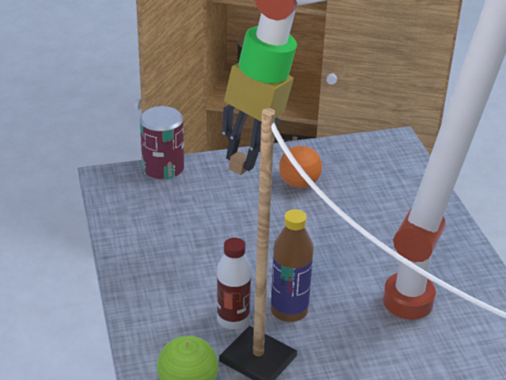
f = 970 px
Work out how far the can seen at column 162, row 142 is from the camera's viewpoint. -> 1.64 metres
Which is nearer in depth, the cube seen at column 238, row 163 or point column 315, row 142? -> The cube seen at column 238, row 163
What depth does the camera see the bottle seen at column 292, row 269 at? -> 1.36 metres
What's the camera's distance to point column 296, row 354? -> 1.37 metres
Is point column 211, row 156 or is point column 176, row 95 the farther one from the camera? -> Point column 176, row 95
